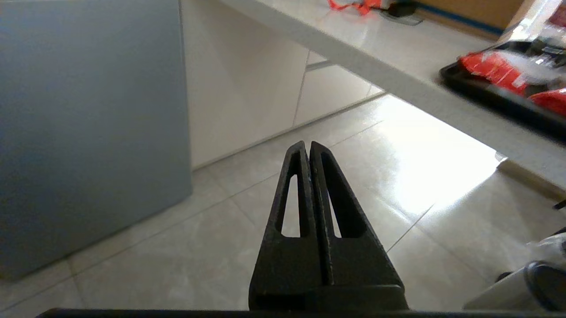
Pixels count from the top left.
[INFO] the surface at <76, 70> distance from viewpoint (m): 0.70
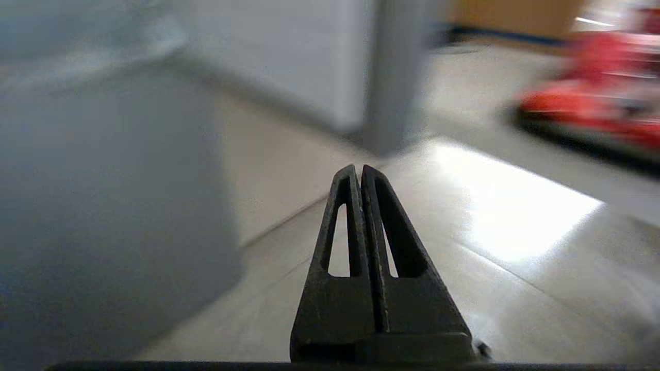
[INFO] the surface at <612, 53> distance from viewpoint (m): 0.43
